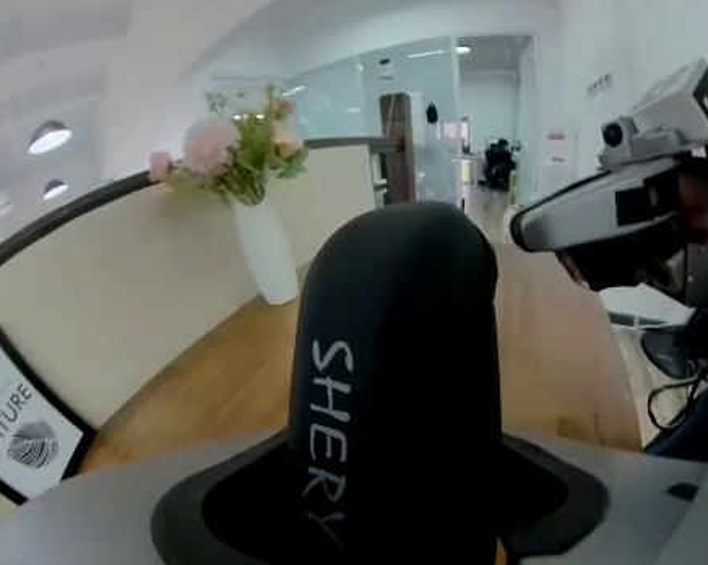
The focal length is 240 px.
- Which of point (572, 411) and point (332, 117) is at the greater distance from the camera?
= point (332, 117)
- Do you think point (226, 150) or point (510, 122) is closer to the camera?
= point (226, 150)
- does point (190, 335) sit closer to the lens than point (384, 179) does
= Yes.
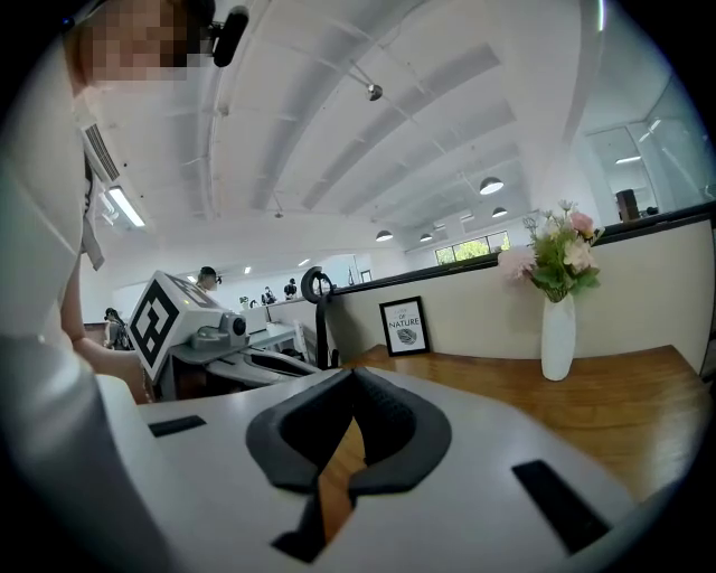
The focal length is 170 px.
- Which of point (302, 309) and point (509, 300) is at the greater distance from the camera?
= point (302, 309)
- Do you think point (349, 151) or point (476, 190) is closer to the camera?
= point (349, 151)
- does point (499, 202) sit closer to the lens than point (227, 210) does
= No.
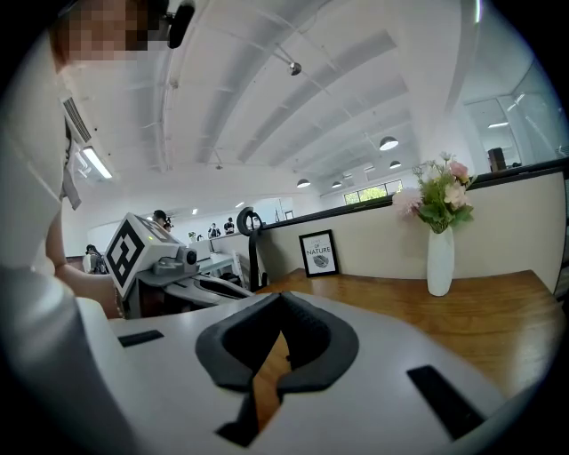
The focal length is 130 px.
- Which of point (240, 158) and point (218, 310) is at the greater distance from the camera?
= point (240, 158)
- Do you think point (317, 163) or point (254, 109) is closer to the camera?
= point (254, 109)
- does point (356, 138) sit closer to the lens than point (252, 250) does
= No.
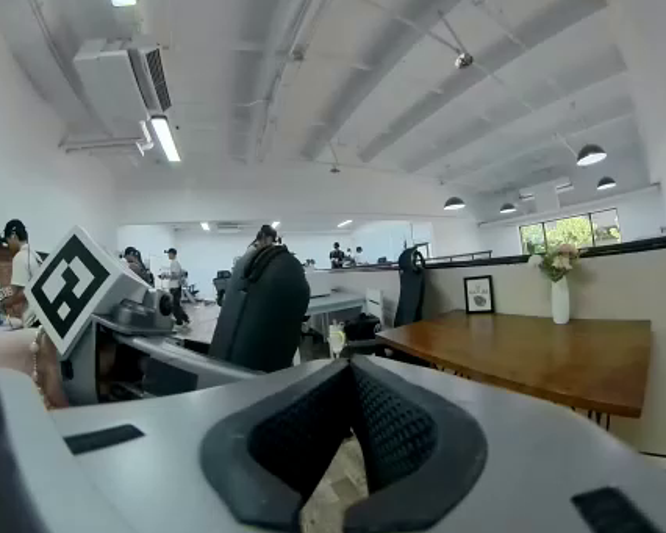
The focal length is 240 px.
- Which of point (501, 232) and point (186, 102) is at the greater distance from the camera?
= point (501, 232)
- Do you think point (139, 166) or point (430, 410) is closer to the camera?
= point (430, 410)
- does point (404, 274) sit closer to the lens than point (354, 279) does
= Yes.
